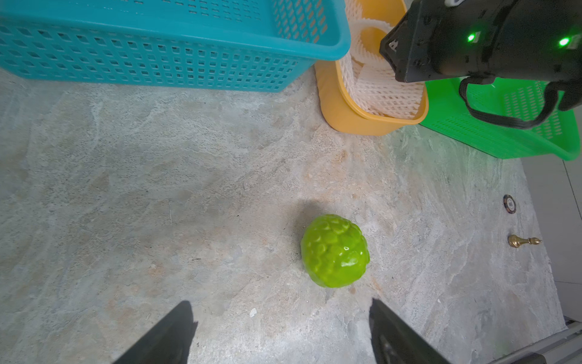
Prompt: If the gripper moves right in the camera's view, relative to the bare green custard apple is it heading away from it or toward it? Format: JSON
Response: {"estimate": "toward it"}

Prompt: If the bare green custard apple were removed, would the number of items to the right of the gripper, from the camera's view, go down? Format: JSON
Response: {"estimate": "yes"}

